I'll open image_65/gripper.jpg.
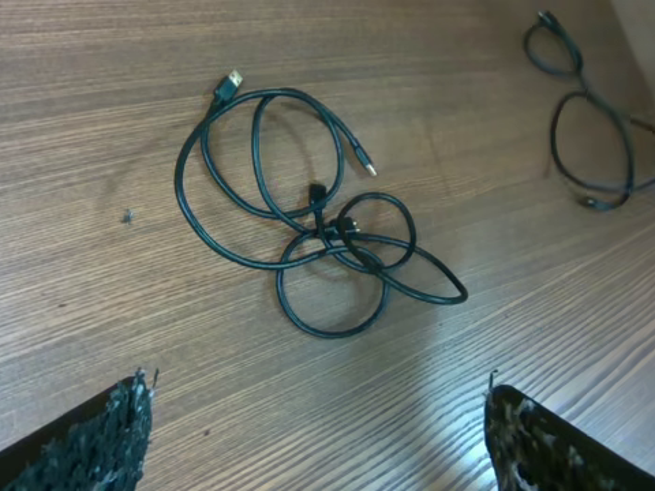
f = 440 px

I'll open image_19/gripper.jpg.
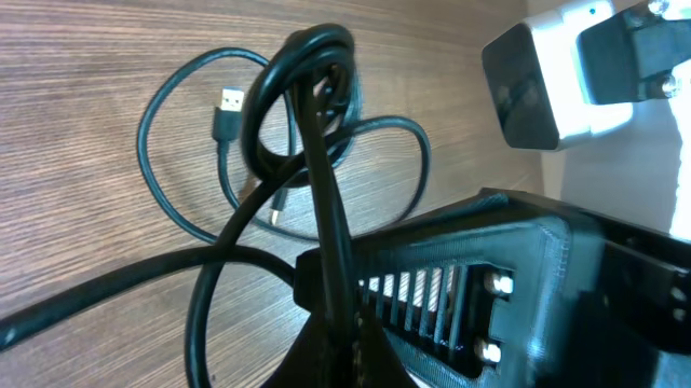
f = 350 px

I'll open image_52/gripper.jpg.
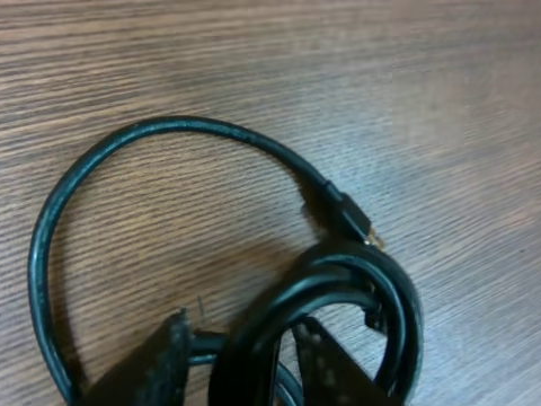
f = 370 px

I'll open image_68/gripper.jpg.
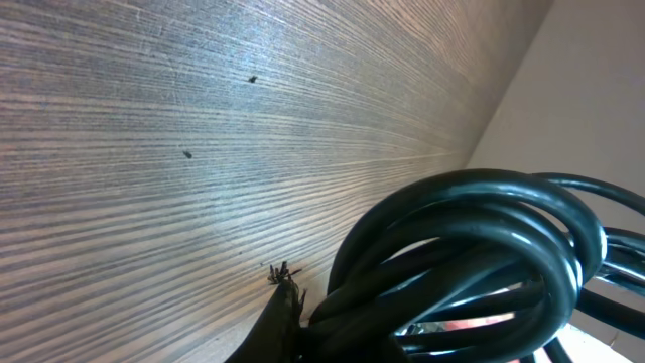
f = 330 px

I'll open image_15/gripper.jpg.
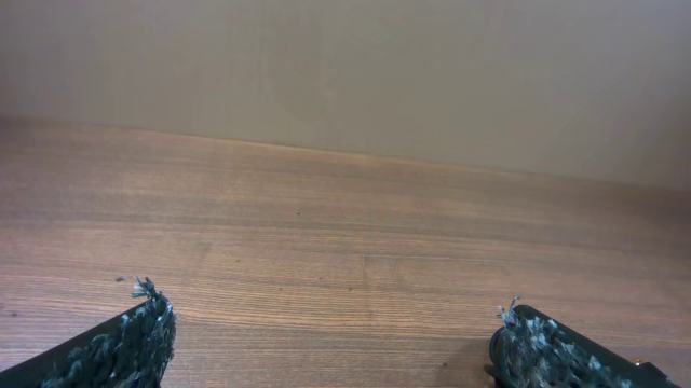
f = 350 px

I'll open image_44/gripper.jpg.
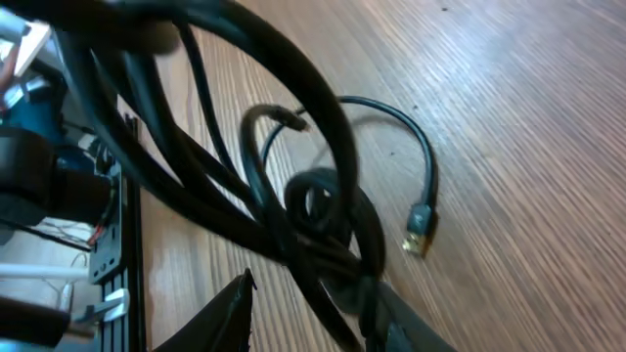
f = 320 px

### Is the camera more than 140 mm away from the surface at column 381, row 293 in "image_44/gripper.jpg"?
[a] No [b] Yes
a

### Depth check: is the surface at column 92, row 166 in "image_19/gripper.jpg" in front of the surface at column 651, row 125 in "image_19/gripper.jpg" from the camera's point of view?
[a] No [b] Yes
a

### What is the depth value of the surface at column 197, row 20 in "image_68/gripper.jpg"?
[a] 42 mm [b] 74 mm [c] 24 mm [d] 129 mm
d

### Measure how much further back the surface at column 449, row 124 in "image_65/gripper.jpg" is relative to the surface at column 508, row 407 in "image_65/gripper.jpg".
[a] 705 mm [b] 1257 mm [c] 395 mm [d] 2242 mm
c

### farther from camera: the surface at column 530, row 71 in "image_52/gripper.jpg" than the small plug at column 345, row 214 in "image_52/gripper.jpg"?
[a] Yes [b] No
a

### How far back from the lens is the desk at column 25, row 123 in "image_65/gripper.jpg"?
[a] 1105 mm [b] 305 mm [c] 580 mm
b

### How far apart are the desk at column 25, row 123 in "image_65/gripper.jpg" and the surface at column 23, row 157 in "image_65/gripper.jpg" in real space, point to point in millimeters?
25 mm

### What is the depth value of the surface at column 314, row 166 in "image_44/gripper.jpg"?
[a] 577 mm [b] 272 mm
b

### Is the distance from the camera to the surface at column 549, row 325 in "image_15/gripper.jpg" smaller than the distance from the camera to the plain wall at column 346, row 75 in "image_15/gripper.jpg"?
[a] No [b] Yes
b

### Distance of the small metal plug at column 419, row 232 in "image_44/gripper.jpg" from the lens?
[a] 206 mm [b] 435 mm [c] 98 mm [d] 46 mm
a

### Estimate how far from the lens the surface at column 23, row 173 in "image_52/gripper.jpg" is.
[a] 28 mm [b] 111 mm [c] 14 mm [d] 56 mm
b

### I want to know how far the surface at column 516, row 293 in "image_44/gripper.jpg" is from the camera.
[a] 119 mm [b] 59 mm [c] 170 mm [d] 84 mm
c

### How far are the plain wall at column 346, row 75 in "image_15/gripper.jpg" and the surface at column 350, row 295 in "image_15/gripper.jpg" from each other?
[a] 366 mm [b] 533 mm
a

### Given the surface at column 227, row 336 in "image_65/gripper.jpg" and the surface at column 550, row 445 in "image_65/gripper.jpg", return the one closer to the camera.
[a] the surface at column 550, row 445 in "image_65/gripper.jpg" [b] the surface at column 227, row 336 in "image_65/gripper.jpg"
a

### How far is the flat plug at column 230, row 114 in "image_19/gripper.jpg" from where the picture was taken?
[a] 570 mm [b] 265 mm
b

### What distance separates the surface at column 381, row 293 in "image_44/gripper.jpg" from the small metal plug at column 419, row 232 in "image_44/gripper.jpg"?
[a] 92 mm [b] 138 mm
b

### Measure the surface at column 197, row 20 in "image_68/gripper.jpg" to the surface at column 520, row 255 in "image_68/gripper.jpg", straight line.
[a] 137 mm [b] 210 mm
a

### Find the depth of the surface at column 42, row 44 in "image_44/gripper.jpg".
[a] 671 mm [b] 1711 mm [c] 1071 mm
b

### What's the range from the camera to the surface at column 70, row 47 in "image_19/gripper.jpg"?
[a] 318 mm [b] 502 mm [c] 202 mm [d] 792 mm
c

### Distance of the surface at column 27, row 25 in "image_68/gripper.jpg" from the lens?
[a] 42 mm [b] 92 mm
b

